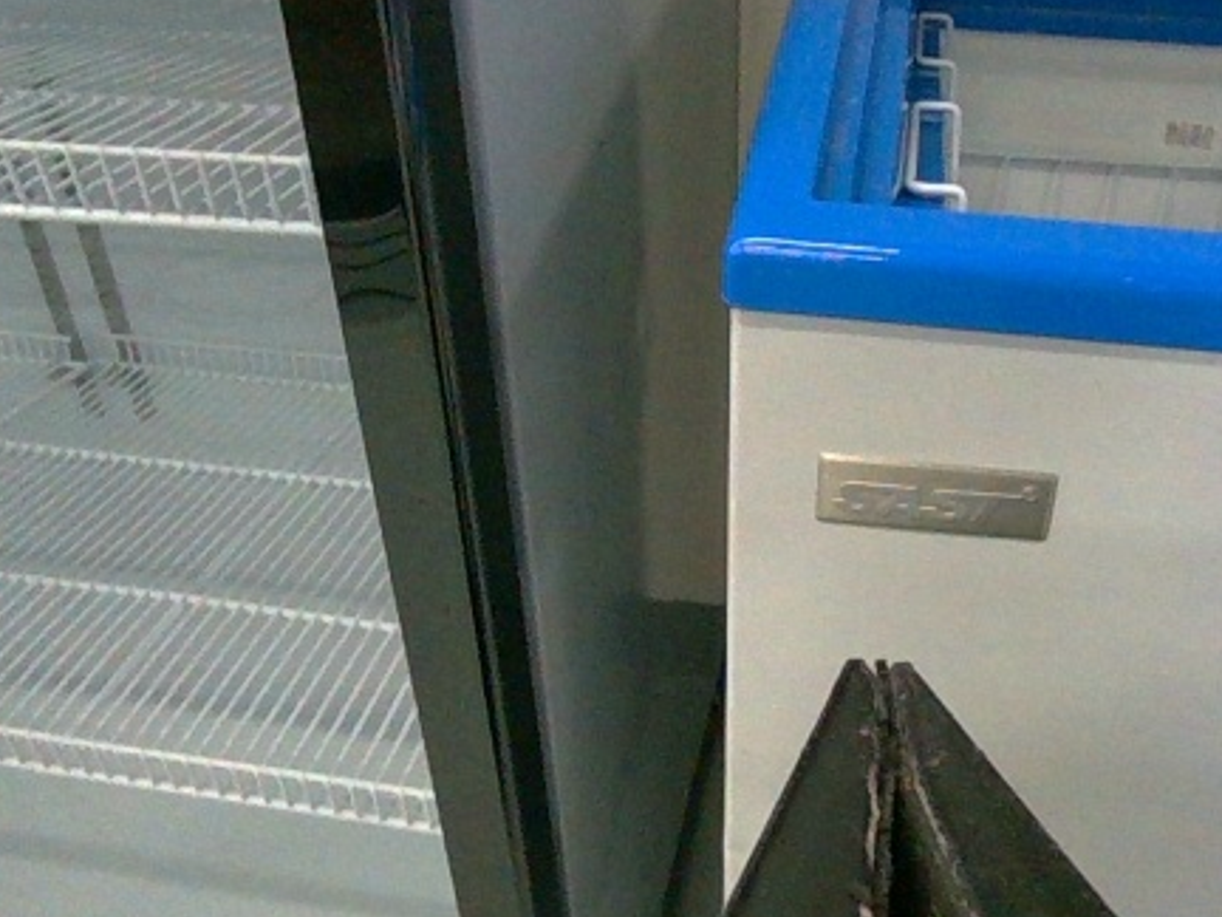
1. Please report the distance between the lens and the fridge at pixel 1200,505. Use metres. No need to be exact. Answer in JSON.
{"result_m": 0.33}
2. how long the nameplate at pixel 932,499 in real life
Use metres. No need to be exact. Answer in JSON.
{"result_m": 0.07}
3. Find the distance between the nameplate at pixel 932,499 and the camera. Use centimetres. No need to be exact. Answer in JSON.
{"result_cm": 34}
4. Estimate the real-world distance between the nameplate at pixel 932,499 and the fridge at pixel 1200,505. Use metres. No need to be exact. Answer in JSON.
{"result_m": 0.08}
